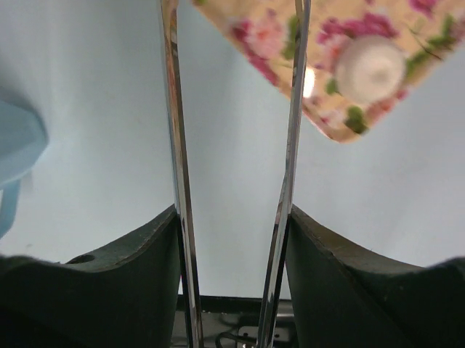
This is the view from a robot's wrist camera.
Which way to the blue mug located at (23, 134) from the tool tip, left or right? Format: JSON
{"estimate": "left"}

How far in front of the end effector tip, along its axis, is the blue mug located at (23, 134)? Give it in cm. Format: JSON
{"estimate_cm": 9.8}

